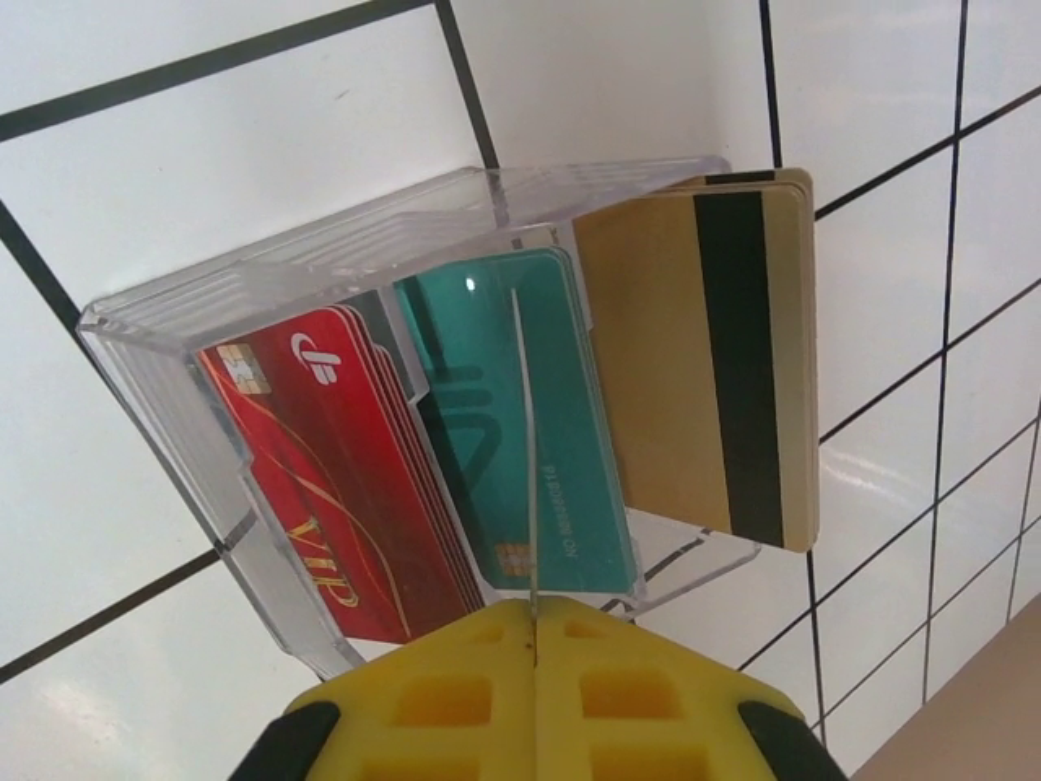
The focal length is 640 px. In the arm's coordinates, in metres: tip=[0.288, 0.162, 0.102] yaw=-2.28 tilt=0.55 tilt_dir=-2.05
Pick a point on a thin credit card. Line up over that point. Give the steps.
Thin credit card: pixel (695, 267)
Where the gripper would land: (419, 509)
Error right in the image ≈ 0.054 m
Error up in the image ≈ 0.045 m
Image right, in the arm's axes = (cos(yaw), sin(yaw)) = (cos(-2.28), sin(-2.28)) = (-0.651, -0.759)
Image up, in the arm's axes = (-sin(yaw), cos(yaw)) = (0.759, -0.651)
Move = error right × image right + error up × image up = 0.054 × (-0.651, -0.759) + 0.045 × (0.759, -0.651) = (-0.001, -0.070) m
Target = tip + move = (0.288, 0.162) + (-0.001, -0.070) = (0.287, 0.092) m
Length of the move = √((-0.001)² + (-0.070)²) = 0.070 m
Lined up before moving (within 0.02 m)? 0.070 ≥ 0.02, so no
